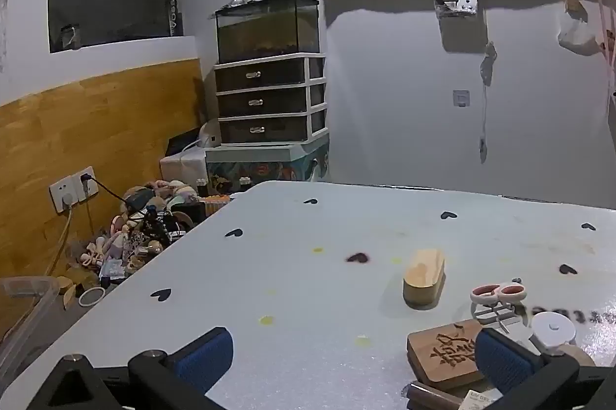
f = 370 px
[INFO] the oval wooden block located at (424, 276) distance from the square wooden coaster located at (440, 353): 12 centimetres
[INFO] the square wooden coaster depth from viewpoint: 31 centimetres
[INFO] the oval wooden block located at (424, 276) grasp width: 4 centimetres
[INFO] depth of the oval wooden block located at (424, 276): 41 centimetres
